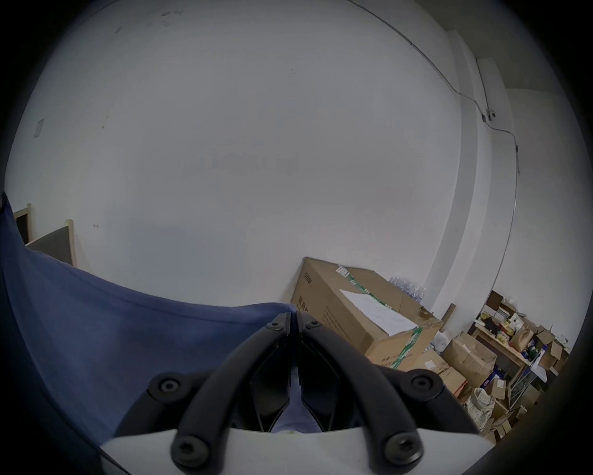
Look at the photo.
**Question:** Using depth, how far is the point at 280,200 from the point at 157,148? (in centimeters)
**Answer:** Approx. 65.4 cm.

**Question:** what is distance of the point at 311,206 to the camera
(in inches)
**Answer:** Approx. 35.5 in.

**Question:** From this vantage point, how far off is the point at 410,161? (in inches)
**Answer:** Approx. 39.7 in.

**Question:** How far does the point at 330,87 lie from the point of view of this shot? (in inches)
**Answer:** Approx. 28.3 in.

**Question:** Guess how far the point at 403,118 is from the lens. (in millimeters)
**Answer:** Approx. 877 mm.

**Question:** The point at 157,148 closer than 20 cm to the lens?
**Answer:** No.

